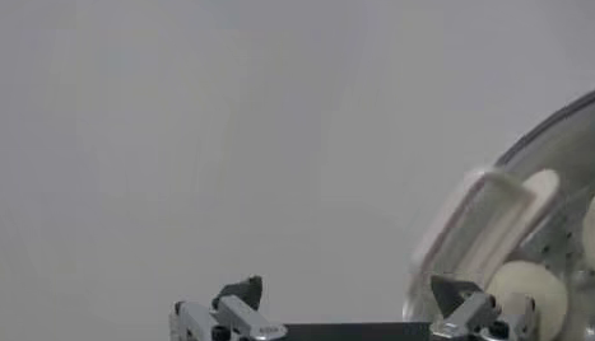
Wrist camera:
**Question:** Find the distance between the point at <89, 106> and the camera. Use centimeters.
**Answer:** 58.4 centimeters

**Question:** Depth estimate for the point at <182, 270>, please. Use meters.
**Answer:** 0.560 meters

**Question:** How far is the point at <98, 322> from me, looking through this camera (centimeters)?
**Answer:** 55.5 centimeters

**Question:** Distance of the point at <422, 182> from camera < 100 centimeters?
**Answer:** Yes

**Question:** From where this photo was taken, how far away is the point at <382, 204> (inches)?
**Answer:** 22.4 inches

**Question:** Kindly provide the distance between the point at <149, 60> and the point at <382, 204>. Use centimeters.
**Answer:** 37.3 centimeters

